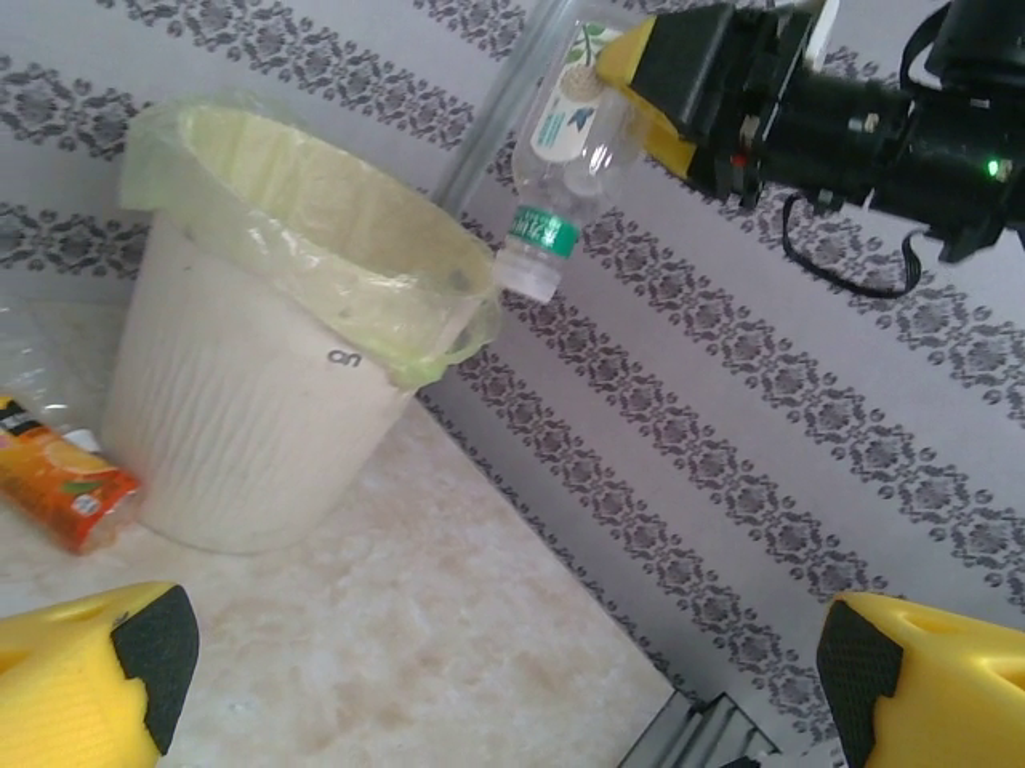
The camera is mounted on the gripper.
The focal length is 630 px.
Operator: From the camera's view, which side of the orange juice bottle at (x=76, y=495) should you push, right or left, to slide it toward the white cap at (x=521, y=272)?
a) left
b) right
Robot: a
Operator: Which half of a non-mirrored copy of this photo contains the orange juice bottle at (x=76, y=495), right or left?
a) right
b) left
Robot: b
